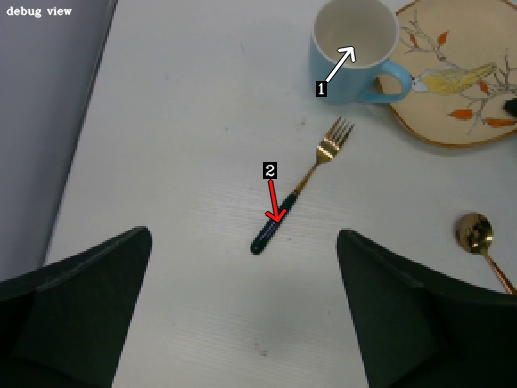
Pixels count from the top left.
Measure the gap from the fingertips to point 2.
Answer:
8.6 inches
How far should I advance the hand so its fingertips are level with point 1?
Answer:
11.0 inches
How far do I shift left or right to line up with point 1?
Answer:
Right: 4.5 inches
